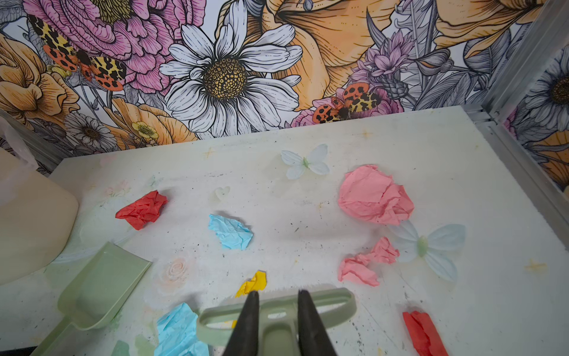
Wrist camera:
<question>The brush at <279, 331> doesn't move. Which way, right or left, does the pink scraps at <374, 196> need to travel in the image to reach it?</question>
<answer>left</answer>
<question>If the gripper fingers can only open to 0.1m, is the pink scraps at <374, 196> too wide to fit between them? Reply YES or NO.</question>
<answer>NO</answer>
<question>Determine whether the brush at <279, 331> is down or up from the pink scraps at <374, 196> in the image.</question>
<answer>down</answer>
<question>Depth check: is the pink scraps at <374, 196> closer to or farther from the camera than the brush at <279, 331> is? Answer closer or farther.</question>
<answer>farther</answer>
